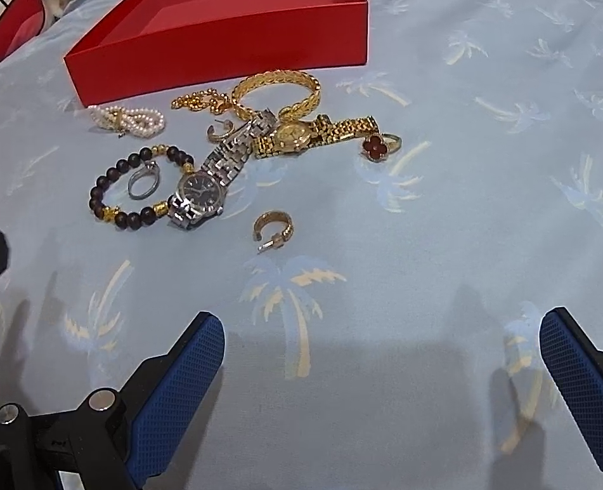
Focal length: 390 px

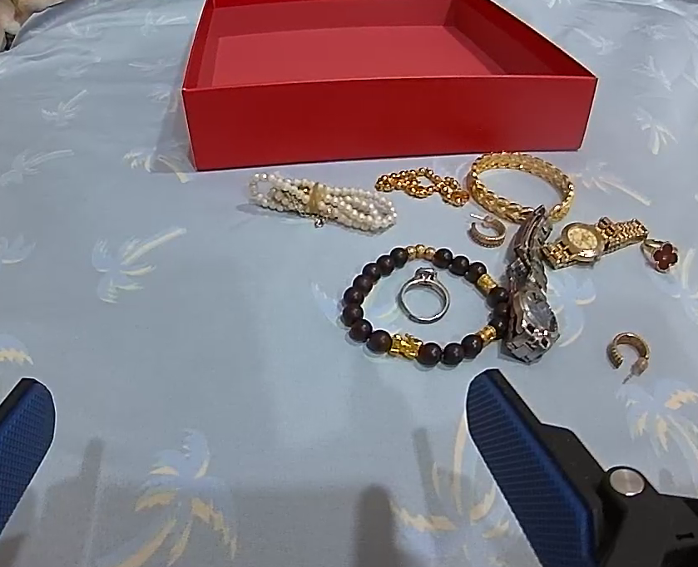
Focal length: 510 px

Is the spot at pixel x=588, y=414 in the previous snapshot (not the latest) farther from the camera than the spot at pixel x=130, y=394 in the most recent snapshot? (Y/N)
N
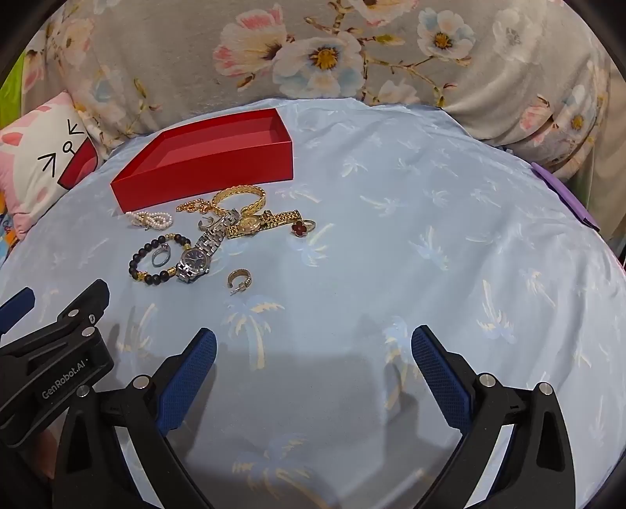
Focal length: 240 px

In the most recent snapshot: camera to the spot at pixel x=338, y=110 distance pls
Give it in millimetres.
roughly 468 millimeters
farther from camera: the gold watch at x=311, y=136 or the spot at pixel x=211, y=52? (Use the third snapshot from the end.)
the spot at pixel x=211, y=52
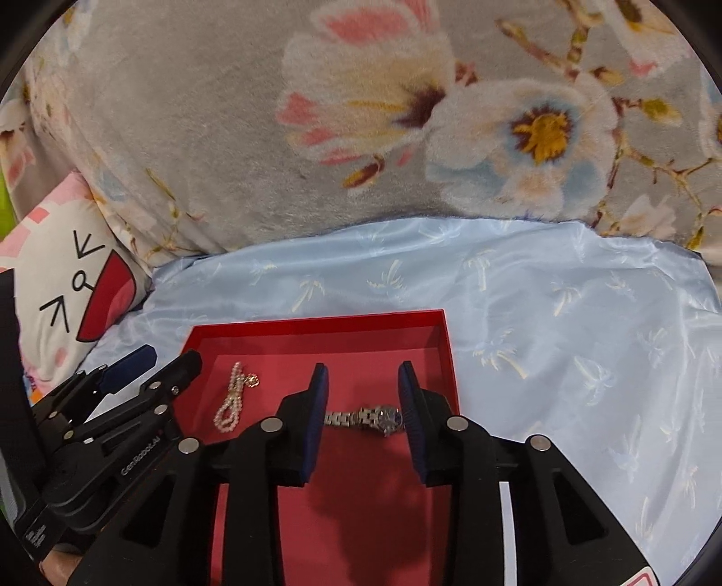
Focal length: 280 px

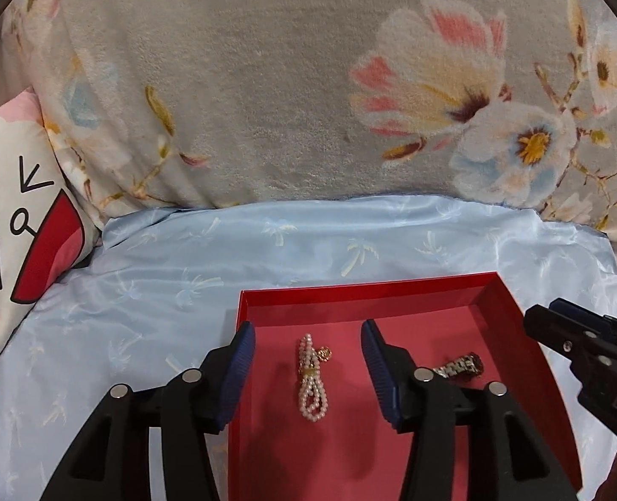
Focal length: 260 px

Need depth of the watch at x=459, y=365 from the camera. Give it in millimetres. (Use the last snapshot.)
roughly 175 millimeters
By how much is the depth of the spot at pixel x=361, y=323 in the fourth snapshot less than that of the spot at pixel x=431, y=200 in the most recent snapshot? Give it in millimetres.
90 millimeters
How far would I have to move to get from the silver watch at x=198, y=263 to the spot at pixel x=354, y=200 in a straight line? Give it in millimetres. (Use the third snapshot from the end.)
roughly 166 millimeters
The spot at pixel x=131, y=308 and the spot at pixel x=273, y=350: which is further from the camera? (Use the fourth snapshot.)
the spot at pixel x=131, y=308
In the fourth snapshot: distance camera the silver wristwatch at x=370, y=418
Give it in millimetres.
roughly 193 millimeters
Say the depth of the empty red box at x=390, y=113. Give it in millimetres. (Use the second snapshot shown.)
roughly 259 millimeters
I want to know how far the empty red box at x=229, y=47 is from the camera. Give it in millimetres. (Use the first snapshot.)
roughly 251 millimeters
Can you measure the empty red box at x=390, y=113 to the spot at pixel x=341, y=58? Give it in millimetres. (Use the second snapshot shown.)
roughly 157 millimeters
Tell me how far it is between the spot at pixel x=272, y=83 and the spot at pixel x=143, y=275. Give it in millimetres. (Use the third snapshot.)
roughly 543 millimeters
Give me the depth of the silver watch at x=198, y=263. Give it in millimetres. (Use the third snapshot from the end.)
roughly 174 millimeters
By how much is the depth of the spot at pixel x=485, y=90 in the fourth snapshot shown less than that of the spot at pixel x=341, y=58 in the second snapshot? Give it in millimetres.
211 millimeters
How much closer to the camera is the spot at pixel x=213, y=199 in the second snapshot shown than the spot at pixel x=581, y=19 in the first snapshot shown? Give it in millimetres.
57 millimeters
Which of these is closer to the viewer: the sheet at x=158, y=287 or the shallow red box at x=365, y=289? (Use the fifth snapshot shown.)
the shallow red box
